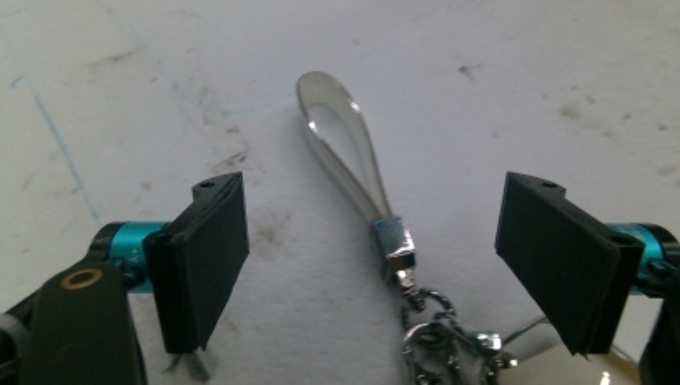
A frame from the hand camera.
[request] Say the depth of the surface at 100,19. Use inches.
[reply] Looks like 8.2 in.
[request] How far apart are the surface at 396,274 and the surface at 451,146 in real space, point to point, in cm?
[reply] I'd say 6.8 cm.
